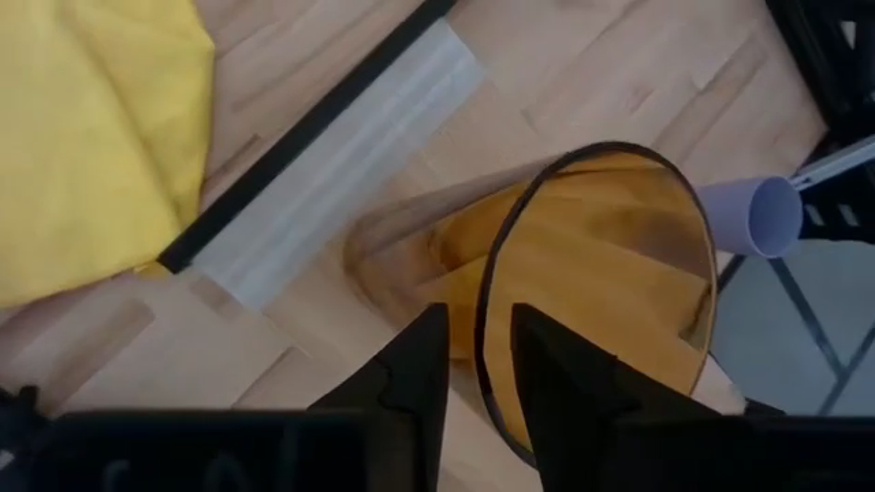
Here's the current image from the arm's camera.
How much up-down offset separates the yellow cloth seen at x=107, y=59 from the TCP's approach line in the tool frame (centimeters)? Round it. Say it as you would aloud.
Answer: Eight centimetres up.
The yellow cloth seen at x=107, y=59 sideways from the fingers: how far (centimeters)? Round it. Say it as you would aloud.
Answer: Twenty-five centimetres left.
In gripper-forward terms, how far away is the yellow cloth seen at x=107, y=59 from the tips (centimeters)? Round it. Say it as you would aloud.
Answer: Twenty-four centimetres.
